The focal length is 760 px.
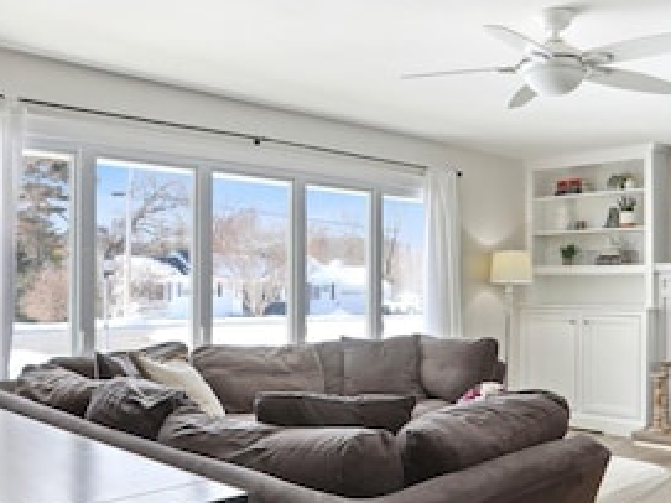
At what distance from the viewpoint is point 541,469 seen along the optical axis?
6.64ft

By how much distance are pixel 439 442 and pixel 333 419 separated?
0.37 meters

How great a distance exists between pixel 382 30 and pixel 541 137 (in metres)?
2.87

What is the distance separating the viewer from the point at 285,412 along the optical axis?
220 centimetres

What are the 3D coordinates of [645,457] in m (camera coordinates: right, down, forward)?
(2.26, 1.51, 5.45)

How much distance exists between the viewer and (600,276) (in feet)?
22.4

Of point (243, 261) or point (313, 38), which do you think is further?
point (243, 261)

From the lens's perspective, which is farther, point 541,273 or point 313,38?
point 541,273

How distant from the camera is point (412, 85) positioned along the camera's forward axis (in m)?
4.53

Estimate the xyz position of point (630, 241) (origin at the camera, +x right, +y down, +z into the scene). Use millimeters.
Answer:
(2594, -75, 6666)

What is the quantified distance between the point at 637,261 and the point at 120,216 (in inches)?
172

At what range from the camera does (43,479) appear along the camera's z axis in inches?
68.0

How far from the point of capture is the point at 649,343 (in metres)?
6.19

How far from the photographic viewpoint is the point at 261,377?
448 centimetres

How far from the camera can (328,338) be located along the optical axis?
5.56 metres

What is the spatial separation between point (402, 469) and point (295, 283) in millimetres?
3523

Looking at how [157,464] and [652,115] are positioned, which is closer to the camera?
[157,464]

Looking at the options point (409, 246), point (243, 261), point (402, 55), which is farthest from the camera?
point (409, 246)

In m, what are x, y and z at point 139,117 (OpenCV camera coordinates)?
(-1.13, -0.76, 4.46)

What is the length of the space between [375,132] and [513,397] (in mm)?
3793

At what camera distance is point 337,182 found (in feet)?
18.5

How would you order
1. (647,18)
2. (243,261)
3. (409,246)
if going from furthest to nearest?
1. (409,246)
2. (243,261)
3. (647,18)

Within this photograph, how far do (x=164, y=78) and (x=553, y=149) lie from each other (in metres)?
3.66
